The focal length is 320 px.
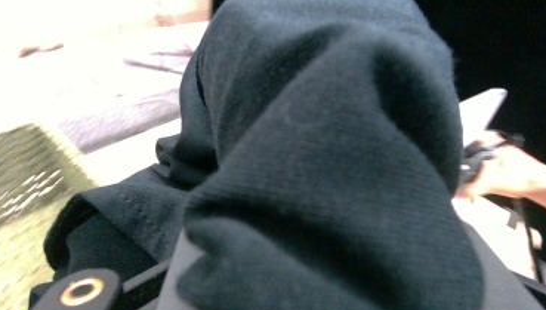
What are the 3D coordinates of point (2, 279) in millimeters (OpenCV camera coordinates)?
(-271, 125, 329)

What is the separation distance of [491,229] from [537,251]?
0.07 metres

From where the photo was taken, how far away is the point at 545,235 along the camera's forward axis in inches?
19.97

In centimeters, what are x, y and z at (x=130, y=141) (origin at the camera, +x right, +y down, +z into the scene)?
(-23.0, -2.2, 52.6)

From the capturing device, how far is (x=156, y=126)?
1.950ft

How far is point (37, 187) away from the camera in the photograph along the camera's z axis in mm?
381

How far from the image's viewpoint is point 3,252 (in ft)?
1.14

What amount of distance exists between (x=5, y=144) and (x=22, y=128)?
2.3 centimetres

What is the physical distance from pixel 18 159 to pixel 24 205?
0.196ft

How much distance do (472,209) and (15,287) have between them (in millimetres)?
644

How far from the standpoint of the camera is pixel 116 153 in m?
0.50

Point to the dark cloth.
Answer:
[324,181]

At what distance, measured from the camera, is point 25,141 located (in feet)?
1.15

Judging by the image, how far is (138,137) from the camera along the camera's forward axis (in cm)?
53.8

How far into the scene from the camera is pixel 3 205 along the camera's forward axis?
1.182ft
